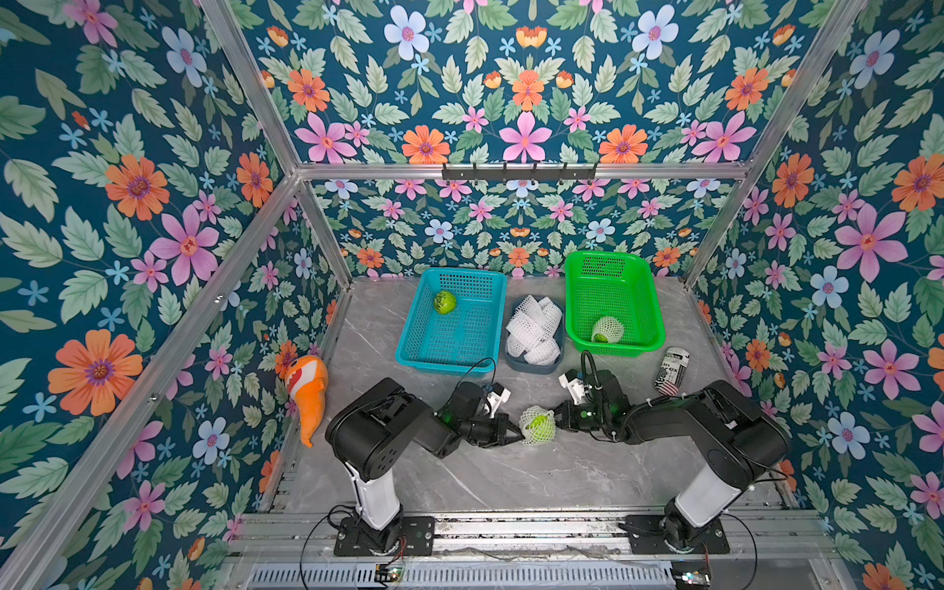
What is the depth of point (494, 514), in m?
0.786
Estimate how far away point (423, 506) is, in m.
0.797
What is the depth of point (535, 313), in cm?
105.3
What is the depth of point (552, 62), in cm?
76.4
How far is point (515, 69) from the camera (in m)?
0.775
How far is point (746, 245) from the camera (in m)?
0.997
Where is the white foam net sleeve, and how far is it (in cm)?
(613, 330), 99.9 cm
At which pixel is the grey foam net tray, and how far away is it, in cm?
(559, 336), 105.3 cm
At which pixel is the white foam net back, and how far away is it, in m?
(532, 328), 1.028 m
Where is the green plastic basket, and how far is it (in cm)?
(612, 307), 113.7 cm
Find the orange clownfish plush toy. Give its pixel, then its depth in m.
(307, 378), 0.904 m
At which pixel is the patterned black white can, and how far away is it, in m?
(674, 360), 0.990 m
